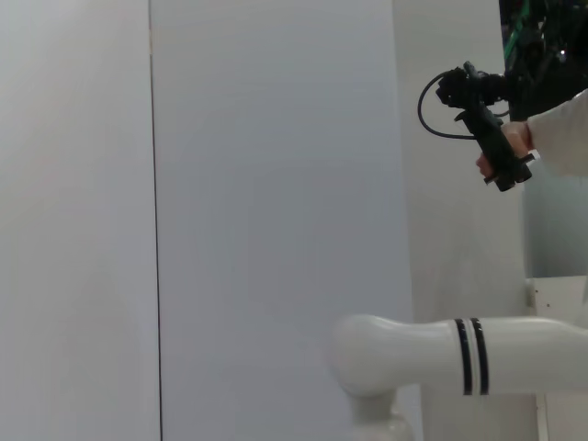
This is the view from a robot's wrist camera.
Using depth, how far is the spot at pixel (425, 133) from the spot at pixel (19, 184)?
128 cm.
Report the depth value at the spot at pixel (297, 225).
83 cm.
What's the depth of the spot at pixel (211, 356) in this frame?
83 cm.
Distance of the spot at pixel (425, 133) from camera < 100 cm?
No.
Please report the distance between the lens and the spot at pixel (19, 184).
55 cm.
